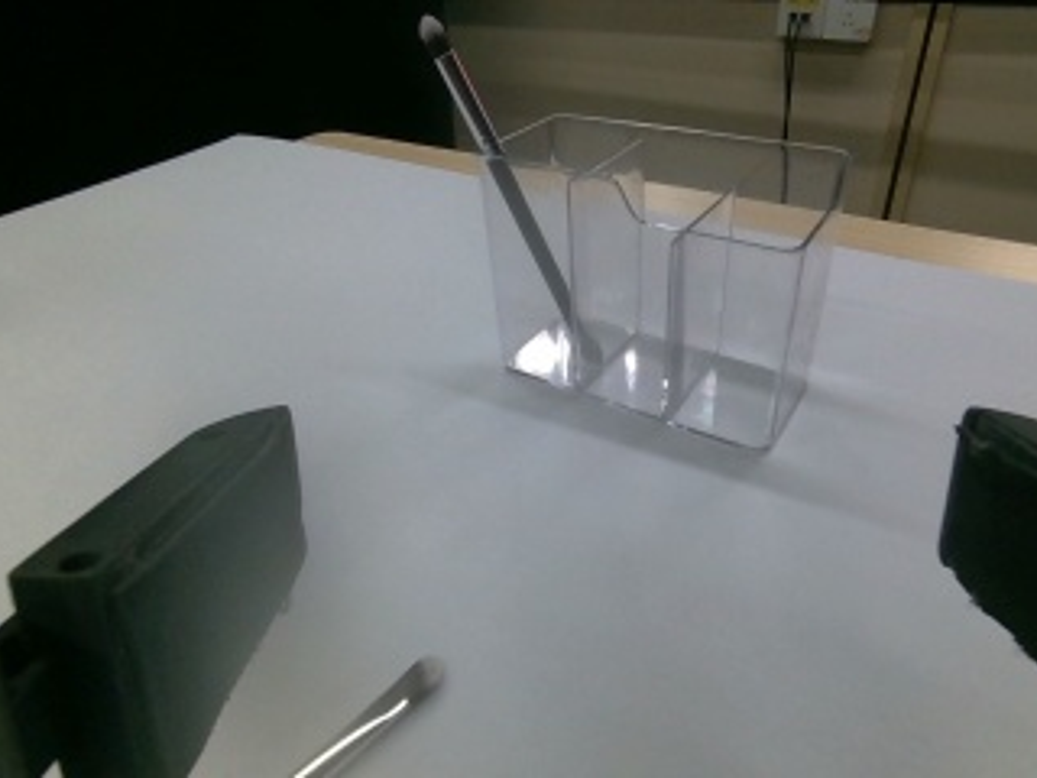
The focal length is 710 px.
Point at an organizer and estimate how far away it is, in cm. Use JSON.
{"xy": [711, 316], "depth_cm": 24.8}
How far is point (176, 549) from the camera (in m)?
0.064
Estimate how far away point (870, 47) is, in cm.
130.1
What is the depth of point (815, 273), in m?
0.241
